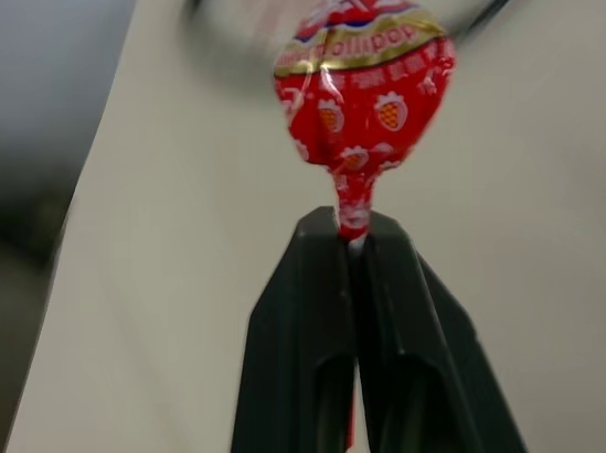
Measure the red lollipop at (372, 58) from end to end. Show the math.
Physical span ≈ 3.4 cm
Edge pixels: (310, 163), (407, 0)
Span in pixels = √((407 − 310)² + (163 − 0)²) = 190 px
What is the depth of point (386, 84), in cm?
7.1
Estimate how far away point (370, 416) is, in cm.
6.7
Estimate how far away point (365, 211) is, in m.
0.08
